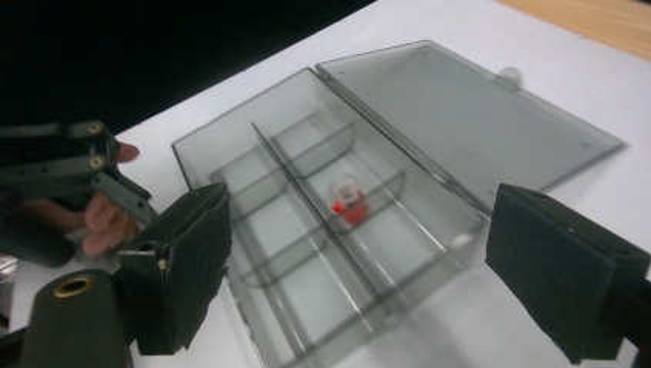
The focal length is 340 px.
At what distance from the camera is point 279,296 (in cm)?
20.6

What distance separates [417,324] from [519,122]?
0.16 m

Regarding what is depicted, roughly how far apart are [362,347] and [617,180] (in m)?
0.18

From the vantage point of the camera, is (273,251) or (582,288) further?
(273,251)

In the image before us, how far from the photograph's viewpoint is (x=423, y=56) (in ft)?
1.01

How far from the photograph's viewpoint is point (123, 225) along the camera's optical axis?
22.0 cm

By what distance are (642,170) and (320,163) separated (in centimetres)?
20.2

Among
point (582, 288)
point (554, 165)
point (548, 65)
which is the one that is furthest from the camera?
point (548, 65)

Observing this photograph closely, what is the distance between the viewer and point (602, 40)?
0.28 m

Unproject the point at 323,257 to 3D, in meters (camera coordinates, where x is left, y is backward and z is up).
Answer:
(0.001, -0.214, -0.047)

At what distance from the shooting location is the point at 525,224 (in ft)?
0.25

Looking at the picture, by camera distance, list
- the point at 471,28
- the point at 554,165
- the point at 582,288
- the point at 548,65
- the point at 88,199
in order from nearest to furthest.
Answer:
the point at 582,288 < the point at 88,199 < the point at 554,165 < the point at 548,65 < the point at 471,28

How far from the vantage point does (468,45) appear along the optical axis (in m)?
0.31

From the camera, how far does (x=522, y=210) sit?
7.8 centimetres

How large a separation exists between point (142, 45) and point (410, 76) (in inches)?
16.19

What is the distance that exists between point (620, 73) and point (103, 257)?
415 millimetres

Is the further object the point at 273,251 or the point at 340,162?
the point at 340,162

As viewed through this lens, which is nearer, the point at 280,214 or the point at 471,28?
the point at 280,214

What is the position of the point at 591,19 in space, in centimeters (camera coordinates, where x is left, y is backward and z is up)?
(-24.2, -30.2, 15.0)

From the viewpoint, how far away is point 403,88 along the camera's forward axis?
29.1cm

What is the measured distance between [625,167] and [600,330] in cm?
20.1

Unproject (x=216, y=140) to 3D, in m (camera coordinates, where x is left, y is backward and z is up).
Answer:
(0.086, -0.264, 0.034)

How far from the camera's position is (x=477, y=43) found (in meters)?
0.30
